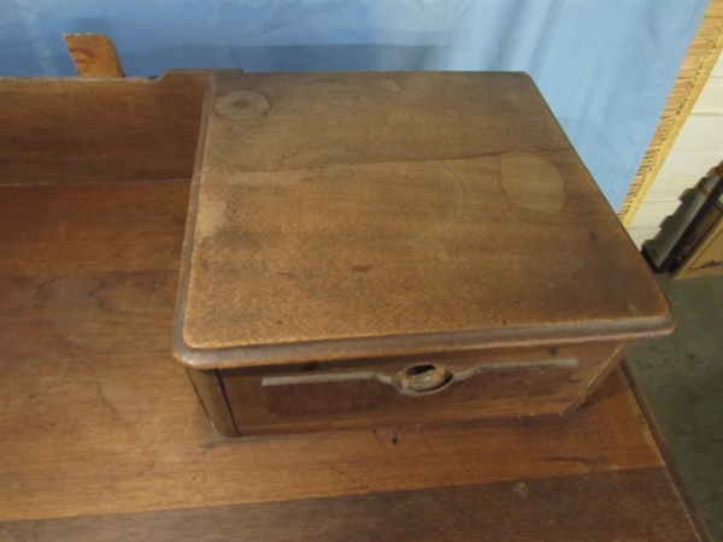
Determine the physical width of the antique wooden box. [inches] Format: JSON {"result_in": 10.6}
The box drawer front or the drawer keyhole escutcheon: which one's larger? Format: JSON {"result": "box drawer front"}
